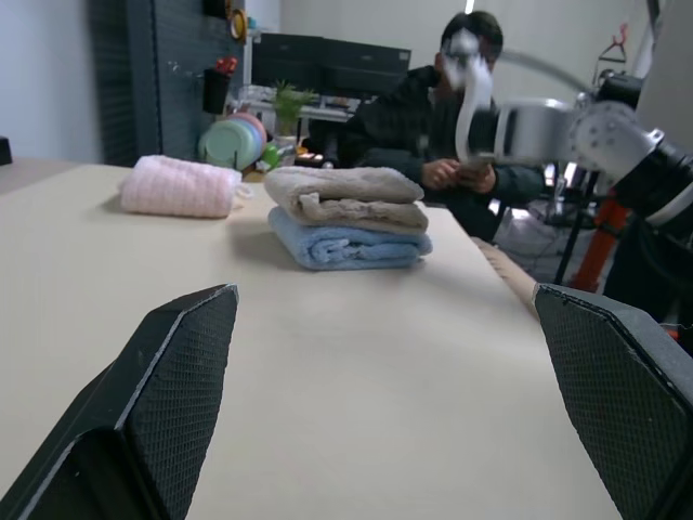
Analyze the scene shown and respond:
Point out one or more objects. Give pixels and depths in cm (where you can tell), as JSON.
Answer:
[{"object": "person", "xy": [433, 120]}, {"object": "towel", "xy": [347, 195], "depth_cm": 44.5}]

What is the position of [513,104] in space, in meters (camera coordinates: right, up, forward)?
(0.148, 0.141, 0.379)

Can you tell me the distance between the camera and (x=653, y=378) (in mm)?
62

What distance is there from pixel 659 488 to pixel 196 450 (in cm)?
7.3

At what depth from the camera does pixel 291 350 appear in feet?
0.959

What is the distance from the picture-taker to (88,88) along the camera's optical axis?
39.10 inches

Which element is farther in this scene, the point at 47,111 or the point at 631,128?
the point at 47,111

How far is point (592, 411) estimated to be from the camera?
77mm

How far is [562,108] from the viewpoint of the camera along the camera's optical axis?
369 millimetres

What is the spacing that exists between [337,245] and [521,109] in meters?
0.209

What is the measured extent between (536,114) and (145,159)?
0.454 metres

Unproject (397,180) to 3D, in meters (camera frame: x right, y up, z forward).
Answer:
(0.055, 0.090, 0.473)

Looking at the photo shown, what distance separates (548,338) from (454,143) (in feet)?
1.172

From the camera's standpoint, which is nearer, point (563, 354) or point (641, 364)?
point (641, 364)

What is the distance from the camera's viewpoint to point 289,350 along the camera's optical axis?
0.292 metres

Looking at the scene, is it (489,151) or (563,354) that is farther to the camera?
(489,151)

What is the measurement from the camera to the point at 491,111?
0.389 m

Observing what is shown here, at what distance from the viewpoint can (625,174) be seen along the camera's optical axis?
358mm
